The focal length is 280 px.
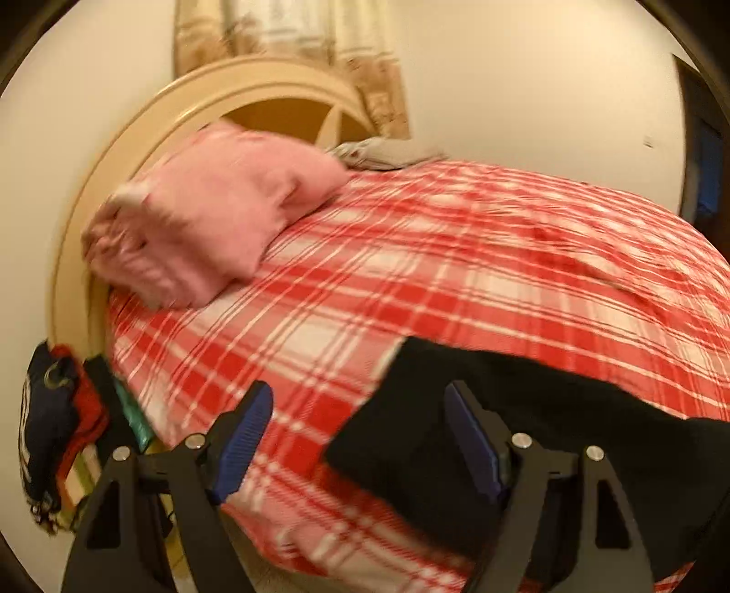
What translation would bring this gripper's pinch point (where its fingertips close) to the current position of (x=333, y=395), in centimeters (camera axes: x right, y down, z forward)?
(-1.9, 3.6, 9.7)

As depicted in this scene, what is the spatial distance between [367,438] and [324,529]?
78mm

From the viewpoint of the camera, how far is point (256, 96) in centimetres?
68.1

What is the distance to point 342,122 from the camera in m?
1.075

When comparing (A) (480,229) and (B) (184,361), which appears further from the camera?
(A) (480,229)

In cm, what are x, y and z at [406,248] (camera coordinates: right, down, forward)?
(7.4, -9.4, 40.7)

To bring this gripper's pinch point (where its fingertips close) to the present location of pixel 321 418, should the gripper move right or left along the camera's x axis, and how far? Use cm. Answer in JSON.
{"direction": "left", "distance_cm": 2.8}

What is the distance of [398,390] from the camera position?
0.650 feet

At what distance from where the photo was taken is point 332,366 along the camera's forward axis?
248mm

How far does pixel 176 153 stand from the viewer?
37.1 cm

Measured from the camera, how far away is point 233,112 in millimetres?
647

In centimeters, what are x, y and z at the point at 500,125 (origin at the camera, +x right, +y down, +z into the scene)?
(99.6, -129.0, 142.8)

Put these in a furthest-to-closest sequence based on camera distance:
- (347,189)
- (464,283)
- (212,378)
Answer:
(347,189), (464,283), (212,378)

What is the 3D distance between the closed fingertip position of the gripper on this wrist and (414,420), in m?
0.076

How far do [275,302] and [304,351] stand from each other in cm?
9.6

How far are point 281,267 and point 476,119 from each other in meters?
1.891

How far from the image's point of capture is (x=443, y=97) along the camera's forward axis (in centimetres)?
143.3

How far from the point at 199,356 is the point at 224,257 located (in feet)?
0.429

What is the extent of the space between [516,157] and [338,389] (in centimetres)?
207.1

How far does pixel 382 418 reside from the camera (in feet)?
0.608

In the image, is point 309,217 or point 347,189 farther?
point 347,189

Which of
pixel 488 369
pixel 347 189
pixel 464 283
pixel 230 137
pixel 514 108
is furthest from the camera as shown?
pixel 514 108

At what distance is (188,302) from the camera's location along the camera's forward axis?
0.348 m

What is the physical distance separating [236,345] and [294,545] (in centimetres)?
21.1

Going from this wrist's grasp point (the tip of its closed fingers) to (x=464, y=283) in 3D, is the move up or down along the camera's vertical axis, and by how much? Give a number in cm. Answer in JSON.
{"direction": "up", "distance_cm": 6.9}

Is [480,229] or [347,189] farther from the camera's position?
[347,189]

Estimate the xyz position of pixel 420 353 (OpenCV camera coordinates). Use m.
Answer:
(0.050, 0.033, 0.212)
